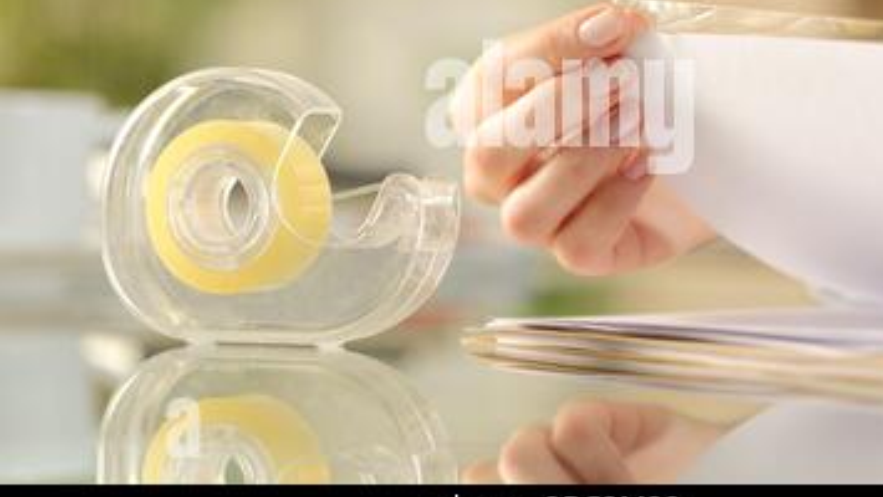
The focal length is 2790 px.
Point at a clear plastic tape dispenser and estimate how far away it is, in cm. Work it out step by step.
Location: (262, 219)
Edges: (108, 167), (441, 277)
Size in the image = sqrt((441 - 108)**2 + (277 - 167)**2) = 351 px
True size ~ 9.8 cm
Depth = focal length * true size / size in the image = 2790 * 9.8 / 351 = 77.9 cm
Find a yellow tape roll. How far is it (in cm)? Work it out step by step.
Location: (272, 207)
Edges: (145, 207), (329, 205)
Size in the image = sqrt((329 - 145)**2 + (207 - 205)**2) = 184 px
True size ~ 5.1 cm
Depth = focal length * true size / size in the image = 2790 * 5.1 / 184 = 77.3 cm
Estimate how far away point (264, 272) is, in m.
0.768
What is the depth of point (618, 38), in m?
0.746
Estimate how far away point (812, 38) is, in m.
0.744
